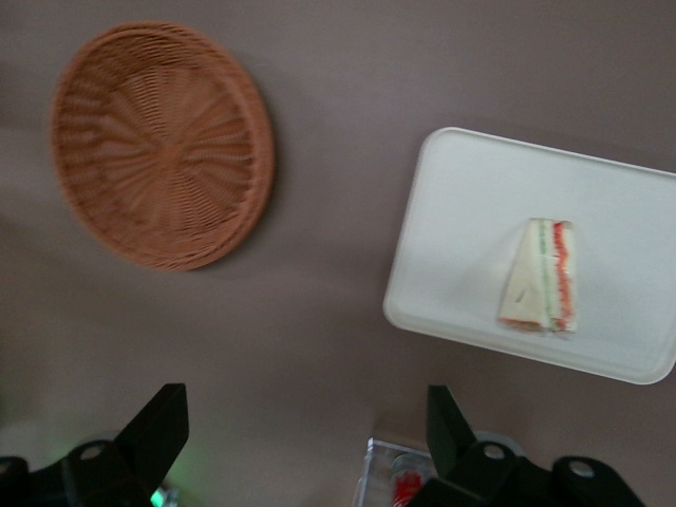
Prompt: You're looking through the wrist camera. How would you move to aim straight at the tray at <480, 185>?
Response: Right: 186 mm and up: 85 mm.

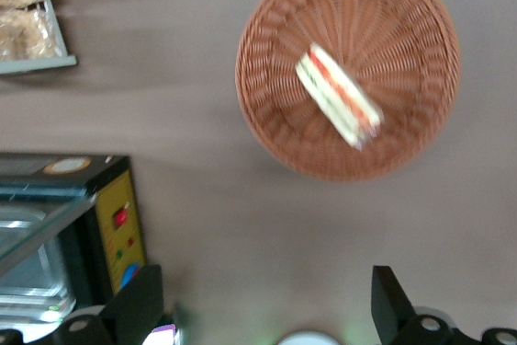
Prompt: You're looking through the wrist camera. How would you move to aim straight at the reddish-brown wicker basket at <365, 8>?
Response: Right: 108 mm and up: 195 mm.

